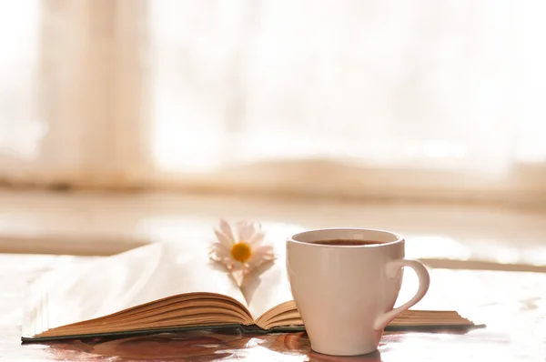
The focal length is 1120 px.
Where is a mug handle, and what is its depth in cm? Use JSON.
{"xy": [415, 298], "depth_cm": 76.7}
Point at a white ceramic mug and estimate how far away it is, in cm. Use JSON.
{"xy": [348, 286], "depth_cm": 75.8}
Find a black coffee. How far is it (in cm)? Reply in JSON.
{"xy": [346, 242], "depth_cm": 81.1}
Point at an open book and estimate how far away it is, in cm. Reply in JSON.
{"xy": [175, 296], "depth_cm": 81.4}
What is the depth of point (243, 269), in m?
0.938
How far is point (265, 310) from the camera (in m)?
0.832
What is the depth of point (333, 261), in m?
0.757
